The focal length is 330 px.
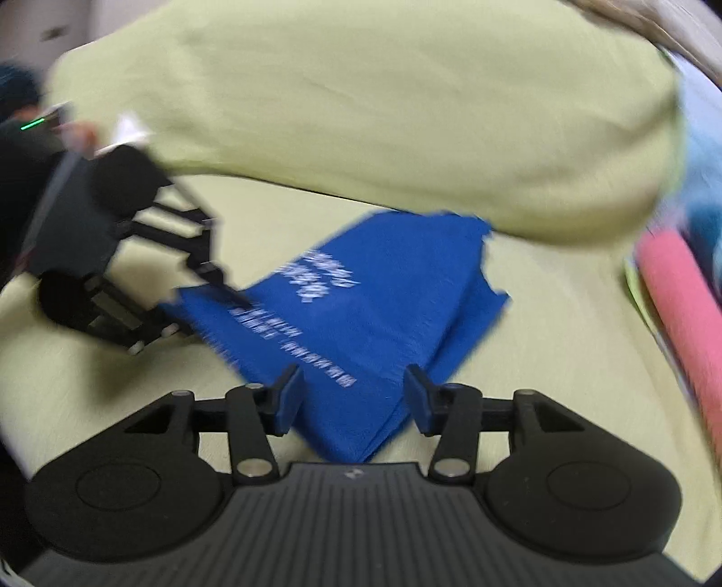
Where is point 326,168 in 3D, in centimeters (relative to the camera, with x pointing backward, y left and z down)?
(-53.8, 4.1, -20.2)

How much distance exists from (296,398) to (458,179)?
1.476 feet

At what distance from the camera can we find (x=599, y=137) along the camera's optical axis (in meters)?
0.35

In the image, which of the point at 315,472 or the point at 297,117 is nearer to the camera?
the point at 315,472

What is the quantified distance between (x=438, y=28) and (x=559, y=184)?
0.29m

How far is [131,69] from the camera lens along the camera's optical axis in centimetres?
55.8

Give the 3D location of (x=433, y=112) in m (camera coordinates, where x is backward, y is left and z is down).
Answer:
(-0.432, -0.120, -0.256)

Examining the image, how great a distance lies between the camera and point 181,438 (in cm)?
6.2

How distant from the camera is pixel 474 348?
0.23 meters

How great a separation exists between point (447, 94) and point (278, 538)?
512mm

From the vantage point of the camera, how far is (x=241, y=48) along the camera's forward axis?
47.2 centimetres

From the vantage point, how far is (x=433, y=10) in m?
0.36

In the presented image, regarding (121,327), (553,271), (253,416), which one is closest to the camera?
(253,416)

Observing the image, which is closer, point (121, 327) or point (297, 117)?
point (121, 327)

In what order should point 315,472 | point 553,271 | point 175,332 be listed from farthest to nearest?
1. point 553,271
2. point 175,332
3. point 315,472

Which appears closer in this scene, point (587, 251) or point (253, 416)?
point (253, 416)

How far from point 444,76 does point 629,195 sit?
1.098 feet

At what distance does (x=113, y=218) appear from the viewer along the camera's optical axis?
145 millimetres

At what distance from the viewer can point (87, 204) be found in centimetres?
13.3

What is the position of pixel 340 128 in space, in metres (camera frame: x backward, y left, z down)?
(-0.492, 0.017, -0.255)

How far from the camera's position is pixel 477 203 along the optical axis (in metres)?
0.48

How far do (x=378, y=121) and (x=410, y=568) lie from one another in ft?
1.72

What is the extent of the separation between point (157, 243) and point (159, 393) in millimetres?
86
